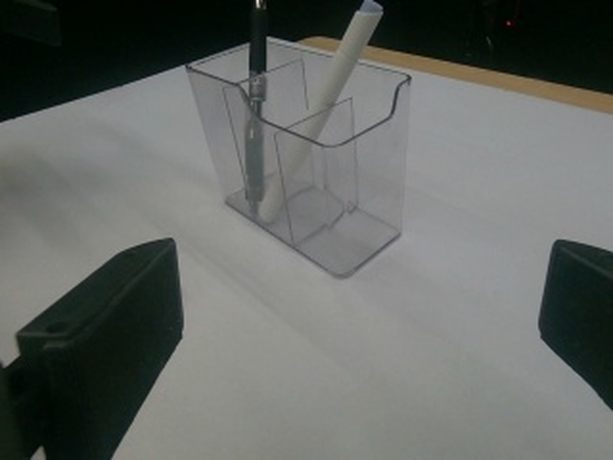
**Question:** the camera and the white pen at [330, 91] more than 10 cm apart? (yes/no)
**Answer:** yes

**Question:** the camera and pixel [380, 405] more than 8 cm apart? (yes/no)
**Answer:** yes

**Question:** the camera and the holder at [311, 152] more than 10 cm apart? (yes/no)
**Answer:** yes

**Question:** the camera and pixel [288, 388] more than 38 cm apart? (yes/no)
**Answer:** no

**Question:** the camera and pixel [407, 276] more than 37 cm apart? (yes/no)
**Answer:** no

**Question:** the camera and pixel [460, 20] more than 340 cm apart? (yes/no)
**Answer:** no

